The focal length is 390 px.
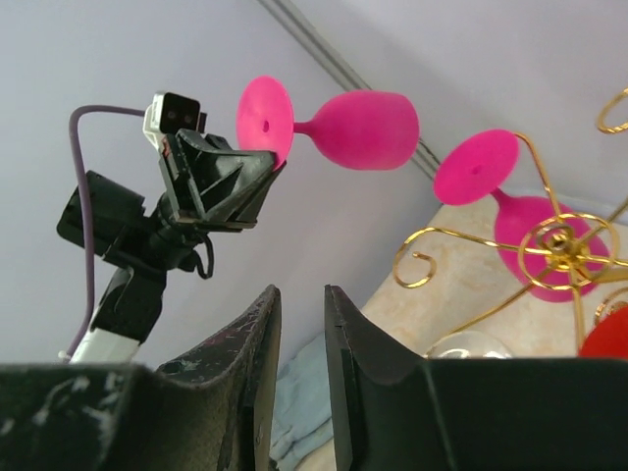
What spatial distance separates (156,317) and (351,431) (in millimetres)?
388

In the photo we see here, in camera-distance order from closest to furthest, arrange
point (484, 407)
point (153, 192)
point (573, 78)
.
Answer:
point (484, 407) → point (573, 78) → point (153, 192)

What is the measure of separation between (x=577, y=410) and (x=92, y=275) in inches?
17.01

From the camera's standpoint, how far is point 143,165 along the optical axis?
0.677 metres

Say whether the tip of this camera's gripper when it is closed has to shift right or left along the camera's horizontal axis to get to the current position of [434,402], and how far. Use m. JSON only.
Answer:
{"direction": "right", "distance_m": 0.016}

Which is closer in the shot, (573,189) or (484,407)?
(484,407)

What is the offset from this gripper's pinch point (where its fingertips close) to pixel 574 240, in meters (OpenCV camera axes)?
(0.165, -0.019, 0.087)

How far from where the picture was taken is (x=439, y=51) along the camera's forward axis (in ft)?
1.706

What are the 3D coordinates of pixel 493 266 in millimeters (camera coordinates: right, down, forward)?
(310, 48, 663)

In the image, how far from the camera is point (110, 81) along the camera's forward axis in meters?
0.623

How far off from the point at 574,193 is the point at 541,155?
9.1 cm

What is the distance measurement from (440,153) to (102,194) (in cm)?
66.6

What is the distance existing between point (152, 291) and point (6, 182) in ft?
1.361

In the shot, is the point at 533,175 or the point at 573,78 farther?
the point at 533,175

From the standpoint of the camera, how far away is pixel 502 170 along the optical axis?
28.8 centimetres

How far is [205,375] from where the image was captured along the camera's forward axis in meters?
0.068

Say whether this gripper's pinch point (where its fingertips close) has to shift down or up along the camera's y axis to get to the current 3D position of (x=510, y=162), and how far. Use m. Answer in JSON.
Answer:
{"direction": "up", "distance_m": 0.077}

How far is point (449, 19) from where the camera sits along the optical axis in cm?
45.4

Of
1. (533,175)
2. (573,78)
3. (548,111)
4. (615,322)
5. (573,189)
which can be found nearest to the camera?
(615,322)

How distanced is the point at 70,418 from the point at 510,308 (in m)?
0.660

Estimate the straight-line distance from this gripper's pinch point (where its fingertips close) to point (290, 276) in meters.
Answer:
0.699

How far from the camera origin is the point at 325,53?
71.3 cm

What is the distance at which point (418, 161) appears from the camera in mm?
852

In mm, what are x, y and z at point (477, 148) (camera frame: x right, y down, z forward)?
(138, -76, 322)

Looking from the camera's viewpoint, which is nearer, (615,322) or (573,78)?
(615,322)

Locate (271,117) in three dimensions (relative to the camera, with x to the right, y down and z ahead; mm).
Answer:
(-33, -94, 298)

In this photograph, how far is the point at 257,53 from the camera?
27.01 inches
